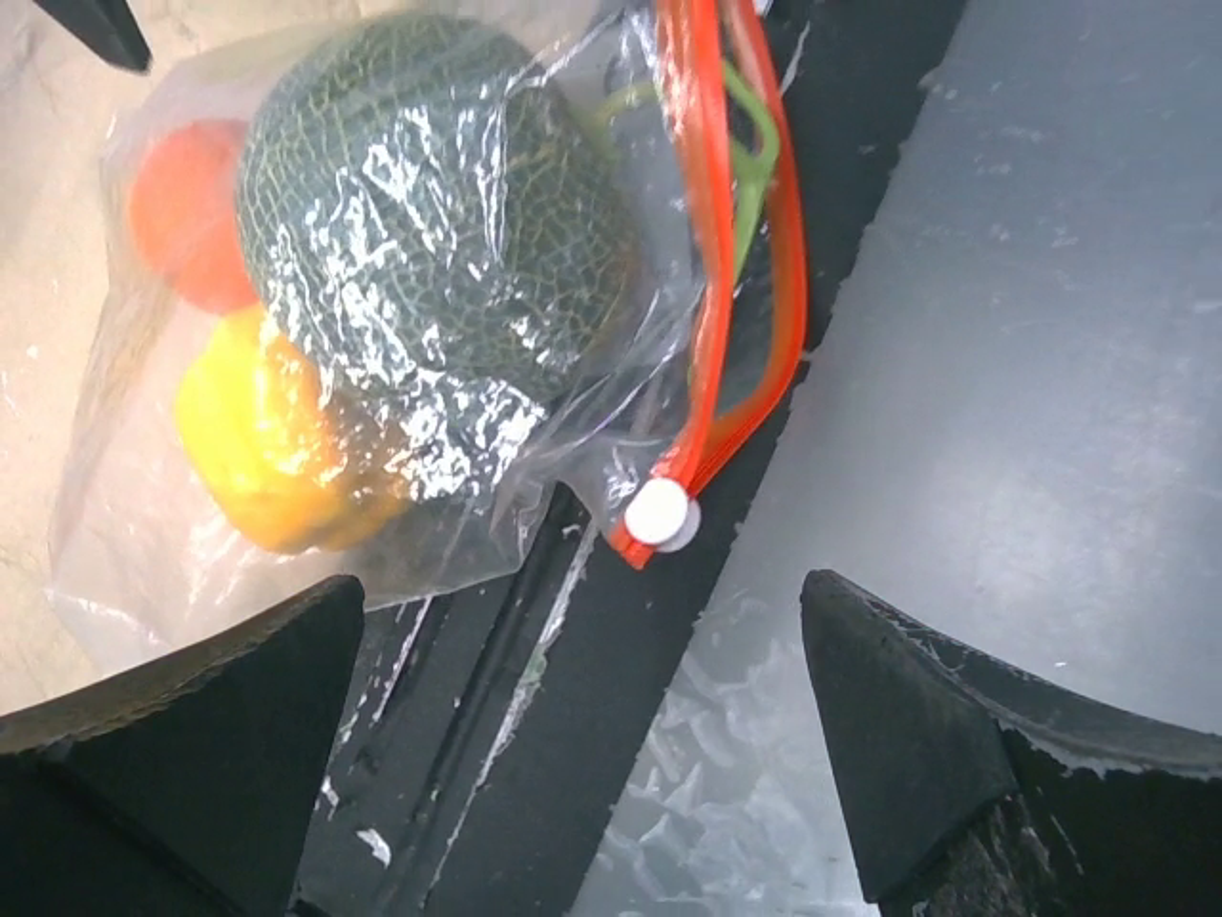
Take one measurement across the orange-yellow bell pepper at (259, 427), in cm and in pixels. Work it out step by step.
Physical span ≈ 8.2 cm
Opposite edges: (203, 354), (349, 545)
Span in pixels = sqrt((349 - 203)^2 + (545 - 354)^2) = 240 px
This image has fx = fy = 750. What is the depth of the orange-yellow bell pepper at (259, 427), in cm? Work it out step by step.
Distance from the camera = focal length * physical span / span in pixels = 750 * 8.2 / 240 = 25.6 cm
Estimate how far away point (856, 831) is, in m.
0.117
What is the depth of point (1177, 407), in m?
0.214
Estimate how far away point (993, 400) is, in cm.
23.0
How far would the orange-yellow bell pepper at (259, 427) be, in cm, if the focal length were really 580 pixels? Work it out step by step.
Distance from the camera = focal length * physical span / span in pixels = 580 * 8.2 / 240 = 19.8 cm
